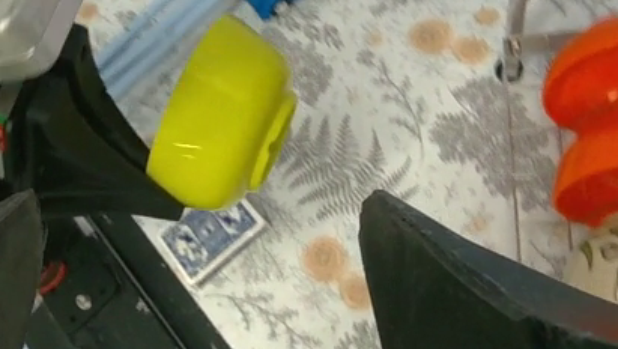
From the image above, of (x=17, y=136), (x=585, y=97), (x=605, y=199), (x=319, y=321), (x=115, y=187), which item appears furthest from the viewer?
(x=319, y=321)

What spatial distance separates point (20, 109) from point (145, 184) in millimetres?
86

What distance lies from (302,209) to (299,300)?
0.269ft

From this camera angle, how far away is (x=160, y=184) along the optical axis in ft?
1.045

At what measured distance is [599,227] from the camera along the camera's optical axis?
45.7cm

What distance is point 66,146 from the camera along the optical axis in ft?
0.857

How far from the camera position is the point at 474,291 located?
9.3cm

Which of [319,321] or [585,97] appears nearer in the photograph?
[585,97]

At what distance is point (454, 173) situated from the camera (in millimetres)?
597

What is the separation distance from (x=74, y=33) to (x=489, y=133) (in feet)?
1.404

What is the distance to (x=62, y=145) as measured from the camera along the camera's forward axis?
0.845 ft

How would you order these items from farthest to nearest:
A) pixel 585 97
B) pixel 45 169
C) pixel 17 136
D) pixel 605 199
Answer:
pixel 585 97, pixel 605 199, pixel 45 169, pixel 17 136

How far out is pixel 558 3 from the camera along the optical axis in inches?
24.81

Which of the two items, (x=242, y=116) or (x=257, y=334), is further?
(x=257, y=334)

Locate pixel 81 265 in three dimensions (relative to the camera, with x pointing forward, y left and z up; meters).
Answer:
(0.633, 0.228, -0.092)

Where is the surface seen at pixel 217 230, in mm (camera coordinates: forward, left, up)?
(603, 86, -52)

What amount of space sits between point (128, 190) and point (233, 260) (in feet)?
1.010

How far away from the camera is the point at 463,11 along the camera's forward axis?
2.122ft

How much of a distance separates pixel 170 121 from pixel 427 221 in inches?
7.98

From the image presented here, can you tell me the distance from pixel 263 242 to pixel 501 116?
0.240 m

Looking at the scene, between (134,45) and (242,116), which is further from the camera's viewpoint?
(134,45)

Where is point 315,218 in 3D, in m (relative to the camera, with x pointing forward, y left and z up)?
(0.608, -0.003, -0.040)

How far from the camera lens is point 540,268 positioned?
1.831ft
